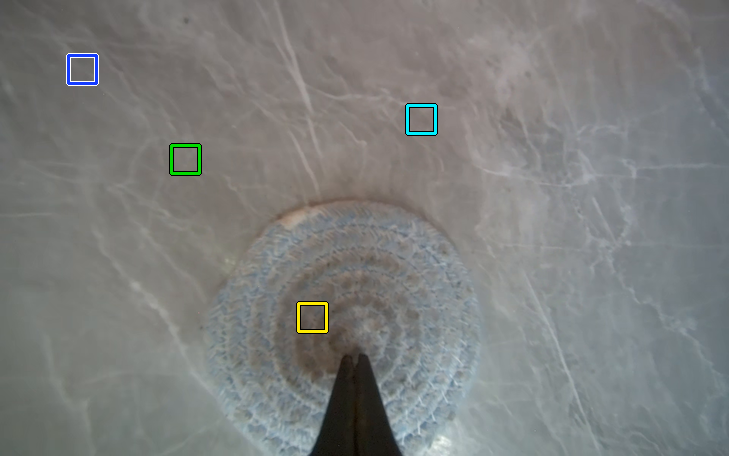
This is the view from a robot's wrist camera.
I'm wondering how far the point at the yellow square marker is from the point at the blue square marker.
Approximately 118mm
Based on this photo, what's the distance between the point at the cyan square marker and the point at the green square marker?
Approximately 90mm
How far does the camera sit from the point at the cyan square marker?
Approximately 100mm
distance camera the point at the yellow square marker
Approximately 102mm
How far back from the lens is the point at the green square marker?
Approximately 95mm
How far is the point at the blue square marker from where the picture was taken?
Approximately 91mm
